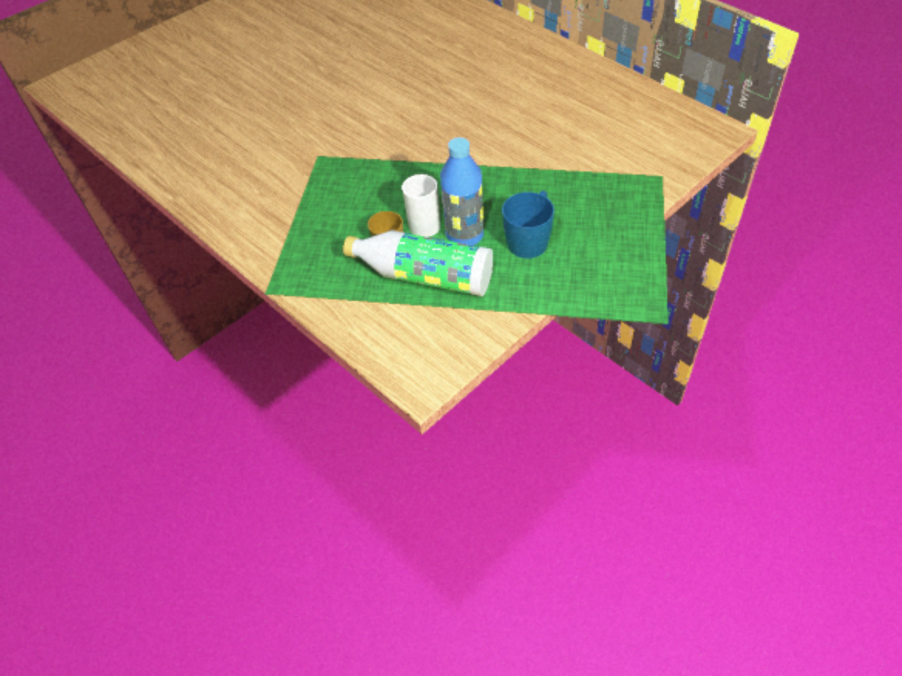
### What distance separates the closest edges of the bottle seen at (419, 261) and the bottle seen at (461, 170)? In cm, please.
3.9 centimetres

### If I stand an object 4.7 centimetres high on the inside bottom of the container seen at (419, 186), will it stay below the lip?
yes

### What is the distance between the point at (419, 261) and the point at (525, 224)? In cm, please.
20.5 centimetres

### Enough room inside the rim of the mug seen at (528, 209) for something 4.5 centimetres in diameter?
yes

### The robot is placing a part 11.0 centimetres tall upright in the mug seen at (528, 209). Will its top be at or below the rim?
no

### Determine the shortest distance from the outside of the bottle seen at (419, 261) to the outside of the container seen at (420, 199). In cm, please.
4.2 centimetres

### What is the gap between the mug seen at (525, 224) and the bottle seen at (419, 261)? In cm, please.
4.2 centimetres

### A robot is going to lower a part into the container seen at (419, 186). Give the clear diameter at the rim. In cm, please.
4.7 centimetres

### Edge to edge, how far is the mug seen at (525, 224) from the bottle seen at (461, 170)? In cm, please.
3.3 centimetres

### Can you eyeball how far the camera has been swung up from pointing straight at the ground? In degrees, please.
38 deg

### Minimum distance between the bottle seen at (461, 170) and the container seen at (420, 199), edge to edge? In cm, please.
1.0 centimetres

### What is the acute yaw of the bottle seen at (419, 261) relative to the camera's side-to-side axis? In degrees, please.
17 deg

